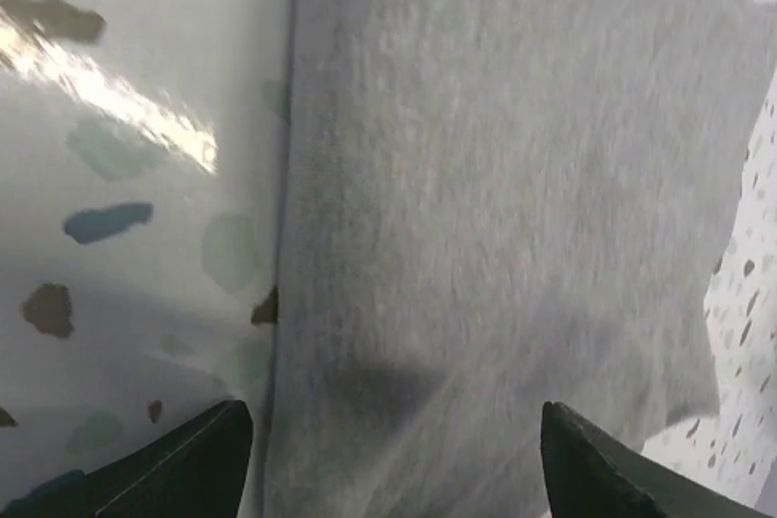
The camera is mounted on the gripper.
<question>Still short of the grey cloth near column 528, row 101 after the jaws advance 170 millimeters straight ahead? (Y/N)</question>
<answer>N</answer>
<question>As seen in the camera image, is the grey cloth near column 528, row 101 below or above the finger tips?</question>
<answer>above</answer>
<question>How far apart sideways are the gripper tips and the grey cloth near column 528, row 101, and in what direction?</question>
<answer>4.1 centimeters right</answer>
